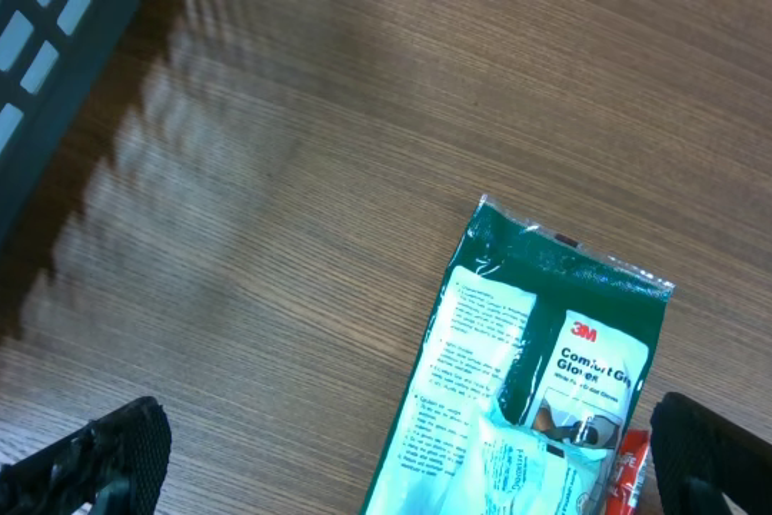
| TCP delta to the red packet @ column 628, row 478 | 11.4 cm to the right, 13.8 cm down, 9.6 cm forward |
